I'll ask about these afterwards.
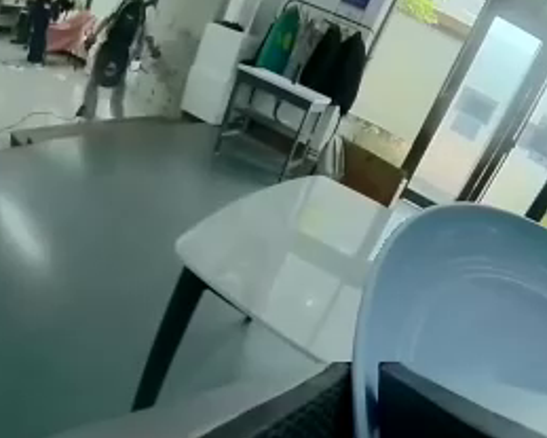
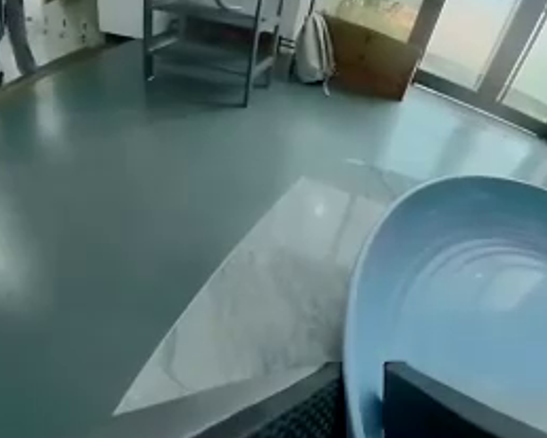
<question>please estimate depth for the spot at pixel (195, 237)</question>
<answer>Depth: 1.02 m.</answer>
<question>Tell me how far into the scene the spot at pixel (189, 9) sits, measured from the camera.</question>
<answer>The spot at pixel (189, 9) sits about 1.58 m away.</answer>
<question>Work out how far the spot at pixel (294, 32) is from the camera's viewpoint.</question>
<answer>1.96 m.</answer>
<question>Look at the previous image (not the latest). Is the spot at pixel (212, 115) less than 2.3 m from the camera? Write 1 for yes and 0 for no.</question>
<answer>0</answer>
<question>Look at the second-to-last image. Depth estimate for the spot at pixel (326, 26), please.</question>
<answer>Close to 2.68 m.</answer>
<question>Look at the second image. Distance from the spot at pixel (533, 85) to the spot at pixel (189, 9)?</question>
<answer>Best guess: 2.63 m.</answer>
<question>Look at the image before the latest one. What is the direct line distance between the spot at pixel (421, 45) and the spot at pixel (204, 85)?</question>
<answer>Roughly 2.24 m.</answer>
